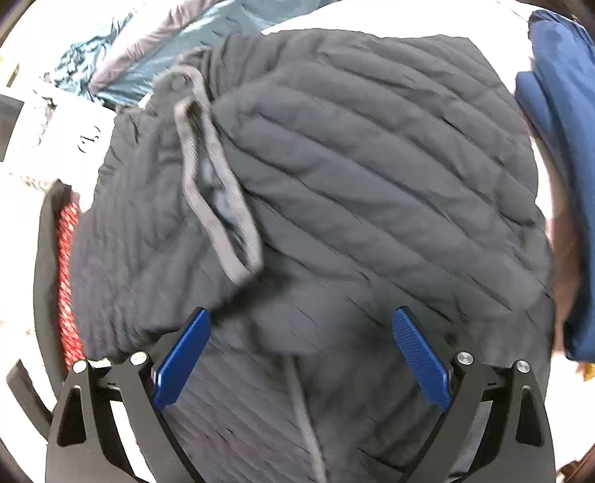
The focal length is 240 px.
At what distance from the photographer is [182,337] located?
85mm

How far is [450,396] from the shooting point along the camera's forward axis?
0.175 feet

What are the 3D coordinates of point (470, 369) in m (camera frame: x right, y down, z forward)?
(0.060, 0.045, 0.058)

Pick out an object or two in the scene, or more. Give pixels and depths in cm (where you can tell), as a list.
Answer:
- folded blue garment [571, 165]
- grey ribbed cuff [219, 208]: 18.9 cm
- white appliance [37, 130]
- jacket [378, 192]

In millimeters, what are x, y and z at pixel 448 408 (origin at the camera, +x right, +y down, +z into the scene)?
(44, 48, 46)

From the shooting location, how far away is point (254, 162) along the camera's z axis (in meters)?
0.193

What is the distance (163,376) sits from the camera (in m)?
0.063

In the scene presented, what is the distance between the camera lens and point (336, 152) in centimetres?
17.2

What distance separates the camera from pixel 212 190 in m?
0.192

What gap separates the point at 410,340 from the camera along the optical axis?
92 mm

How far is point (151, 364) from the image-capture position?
0.219 feet
